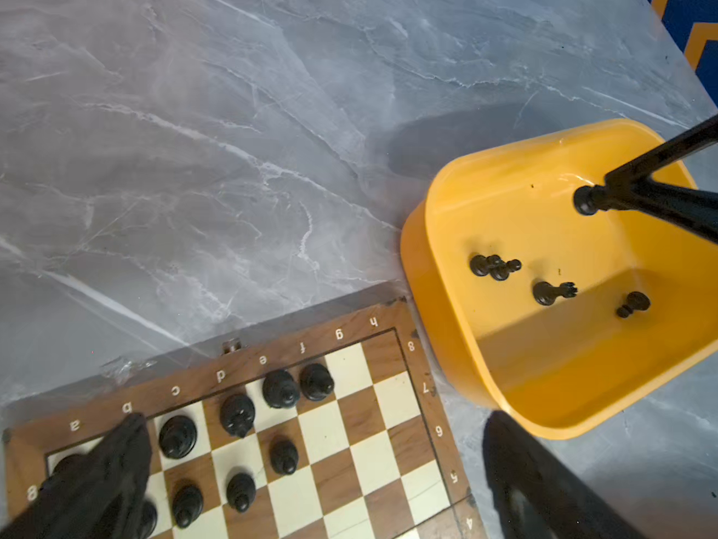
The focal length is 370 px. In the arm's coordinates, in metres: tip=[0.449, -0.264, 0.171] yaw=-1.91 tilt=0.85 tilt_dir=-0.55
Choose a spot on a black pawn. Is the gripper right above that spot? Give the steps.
Black pawn: pixel (278, 386)
Going straight down, the gripper lands at: (261, 401)
Offset right in the picture ~ 0.009 m
Offset up in the picture ~ 0.007 m
Picture right, in the arm's axes = (cos(yaw), sin(yaw)) = (cos(-1.91), sin(-1.91)) = (-0.333, -0.943)
Picture up, in the arm's axes = (-sin(yaw), cos(yaw)) = (0.943, -0.333)
Move = offset right * picture right + offset up * picture up = 0.009 * (-0.333, -0.943) + 0.007 * (0.943, -0.333) = (0.004, -0.011) m
Target = tip + move = (0.449, -0.264) + (0.004, -0.011) = (0.453, -0.275) m
Length of the move = sqrt(0.004**2 + (-0.011)**2) = 0.012 m
Lined up (within 0.02 m)? 0.012 < 0.02, so yes
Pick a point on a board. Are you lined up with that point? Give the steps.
Board: pixel (373, 495)
Going straight down, the gripper lands at: (261, 401)
Offset right in the picture ~ 0.069 m
Offset up in the picture ~ -0.050 m
Picture right, in the arm's axes = (cos(yaw), sin(yaw)) = (cos(-1.91), sin(-1.91)) = (-0.333, -0.943)
Picture up, in the arm's axes = (-sin(yaw), cos(yaw)) = (0.943, -0.333)
Move = offset right * picture right + offset up * picture up = 0.069 * (-0.333, -0.943) + (-0.050) * (0.943, -0.333) = (-0.070, -0.048) m
Target = tip + move = (0.449, -0.264) + (-0.070, -0.048) = (0.379, -0.312) m
Length of the move = sqrt((-0.070)**2 + (-0.048)**2) = 0.085 m
Lined up (within 0.02 m)? 0.085 >= 0.02, so no
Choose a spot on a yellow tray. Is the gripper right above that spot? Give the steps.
Yellow tray: pixel (563, 363)
Going straight down, the gripper lands at: (261, 401)
Offset right in the picture ~ 0.232 m
Offset up in the picture ~ 0.019 m
Picture right, in the arm's axes = (cos(yaw), sin(yaw)) = (cos(-1.91), sin(-1.91)) = (-0.333, -0.943)
Picture up, in the arm's axes = (-sin(yaw), cos(yaw)) = (0.943, -0.333)
Move = offset right * picture right + offset up * picture up = 0.232 * (-0.333, -0.943) + 0.019 * (0.943, -0.333) = (-0.059, -0.225) m
Target = tip + move = (0.449, -0.264) + (-0.059, -0.225) = (0.390, -0.489) m
Length of the move = sqrt((-0.059)**2 + (-0.225)**2) = 0.233 m
Lined up (within 0.02 m)? 0.233 >= 0.02, so no
